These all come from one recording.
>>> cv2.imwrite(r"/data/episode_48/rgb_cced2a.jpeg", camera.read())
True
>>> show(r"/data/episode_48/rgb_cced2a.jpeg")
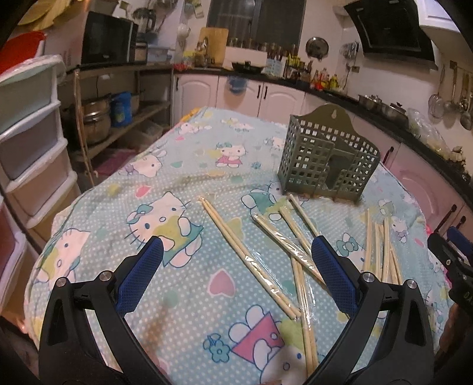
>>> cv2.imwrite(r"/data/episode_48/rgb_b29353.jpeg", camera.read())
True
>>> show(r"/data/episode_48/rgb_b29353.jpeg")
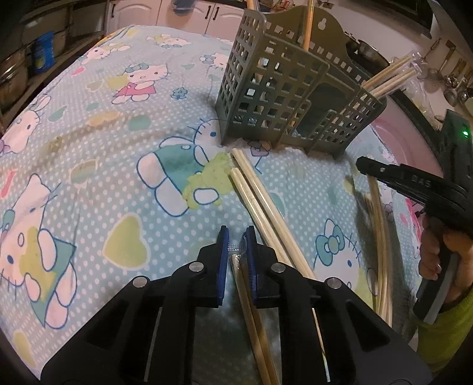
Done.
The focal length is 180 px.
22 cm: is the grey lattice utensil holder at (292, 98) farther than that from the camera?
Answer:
no
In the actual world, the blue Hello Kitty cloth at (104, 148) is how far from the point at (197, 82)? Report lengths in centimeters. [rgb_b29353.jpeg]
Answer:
15.6
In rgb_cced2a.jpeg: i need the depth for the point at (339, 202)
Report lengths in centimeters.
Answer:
30.7
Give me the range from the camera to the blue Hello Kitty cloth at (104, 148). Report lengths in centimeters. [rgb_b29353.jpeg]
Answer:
11.9
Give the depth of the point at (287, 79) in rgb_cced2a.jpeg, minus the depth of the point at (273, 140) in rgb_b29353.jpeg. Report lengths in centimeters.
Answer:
152.3
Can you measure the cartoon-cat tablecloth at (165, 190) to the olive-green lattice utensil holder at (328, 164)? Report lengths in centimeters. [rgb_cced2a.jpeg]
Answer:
27.2
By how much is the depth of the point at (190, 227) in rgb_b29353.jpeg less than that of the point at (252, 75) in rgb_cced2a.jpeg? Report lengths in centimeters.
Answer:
128.6
